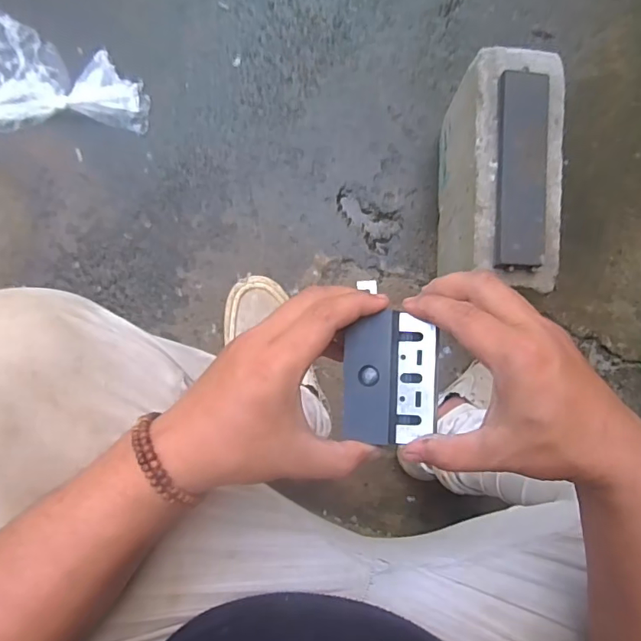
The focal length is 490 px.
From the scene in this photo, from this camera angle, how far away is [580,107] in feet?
2.371

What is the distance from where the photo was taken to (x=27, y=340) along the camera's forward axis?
310 mm

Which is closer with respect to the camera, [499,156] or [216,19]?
[499,156]

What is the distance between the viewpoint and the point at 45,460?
0.310 meters

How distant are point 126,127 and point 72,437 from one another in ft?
1.833

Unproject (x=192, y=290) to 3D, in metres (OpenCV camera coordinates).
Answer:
(-0.173, -0.037, 0.739)

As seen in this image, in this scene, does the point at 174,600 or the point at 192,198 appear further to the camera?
the point at 192,198

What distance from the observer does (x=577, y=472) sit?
243 mm

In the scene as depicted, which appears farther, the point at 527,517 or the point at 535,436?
the point at 527,517

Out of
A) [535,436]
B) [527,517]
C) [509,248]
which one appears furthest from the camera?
[509,248]

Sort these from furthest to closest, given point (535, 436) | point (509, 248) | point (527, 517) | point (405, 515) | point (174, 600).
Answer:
point (405, 515) > point (509, 248) > point (527, 517) > point (174, 600) > point (535, 436)

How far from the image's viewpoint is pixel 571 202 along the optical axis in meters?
0.723

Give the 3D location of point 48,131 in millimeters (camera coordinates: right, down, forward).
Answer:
(-354, -245, 759)

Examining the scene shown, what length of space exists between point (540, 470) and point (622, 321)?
581mm

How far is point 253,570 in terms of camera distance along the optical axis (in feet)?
1.203

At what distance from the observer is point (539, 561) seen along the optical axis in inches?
14.02

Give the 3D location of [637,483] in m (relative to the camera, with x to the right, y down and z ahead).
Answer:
(0.171, 0.087, 0.234)

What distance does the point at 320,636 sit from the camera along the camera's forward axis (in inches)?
11.30

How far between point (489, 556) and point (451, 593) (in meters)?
0.044

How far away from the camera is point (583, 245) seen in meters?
0.713

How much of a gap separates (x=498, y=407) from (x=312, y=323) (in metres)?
0.113

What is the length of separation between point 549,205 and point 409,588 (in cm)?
41.7

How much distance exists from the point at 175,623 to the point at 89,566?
0.379 ft
